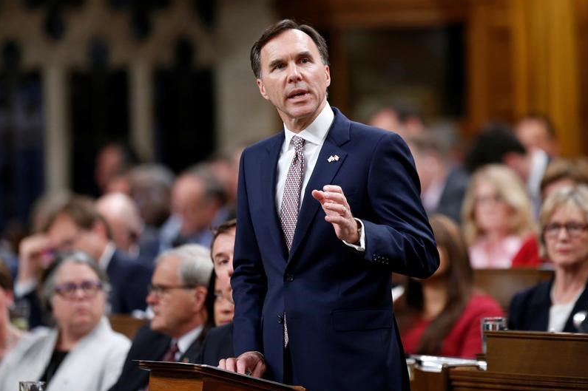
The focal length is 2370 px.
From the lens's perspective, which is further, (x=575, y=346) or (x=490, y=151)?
(x=490, y=151)

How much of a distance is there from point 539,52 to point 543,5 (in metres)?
0.50

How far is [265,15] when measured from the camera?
2636 cm

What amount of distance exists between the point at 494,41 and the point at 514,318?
1572 cm

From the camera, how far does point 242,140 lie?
86.2 ft

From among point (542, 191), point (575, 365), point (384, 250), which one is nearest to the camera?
point (384, 250)

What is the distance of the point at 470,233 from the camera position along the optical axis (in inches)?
594

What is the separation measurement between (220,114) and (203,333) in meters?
17.1

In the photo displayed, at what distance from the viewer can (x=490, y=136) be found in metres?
18.2

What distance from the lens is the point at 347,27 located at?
26234 mm

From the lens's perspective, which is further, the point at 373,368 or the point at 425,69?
the point at 425,69

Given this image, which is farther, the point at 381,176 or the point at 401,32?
the point at 401,32

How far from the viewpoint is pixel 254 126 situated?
26.3m

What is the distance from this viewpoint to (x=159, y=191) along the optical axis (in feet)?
63.9

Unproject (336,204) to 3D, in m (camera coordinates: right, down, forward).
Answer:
(0.11, 0.02, 6.14)

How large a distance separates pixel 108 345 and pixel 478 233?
4415mm

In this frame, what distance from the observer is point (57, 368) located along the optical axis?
11406 mm

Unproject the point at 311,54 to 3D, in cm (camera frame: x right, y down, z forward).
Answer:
(5, -41, 687)

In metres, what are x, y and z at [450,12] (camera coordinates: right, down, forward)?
(1.71, -2.00, 25.84)

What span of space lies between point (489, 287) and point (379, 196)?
21.0ft

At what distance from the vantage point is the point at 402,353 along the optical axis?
22.7 feet

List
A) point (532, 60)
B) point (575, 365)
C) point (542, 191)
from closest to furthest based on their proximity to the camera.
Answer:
point (575, 365)
point (542, 191)
point (532, 60)

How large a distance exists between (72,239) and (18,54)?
11.3 m
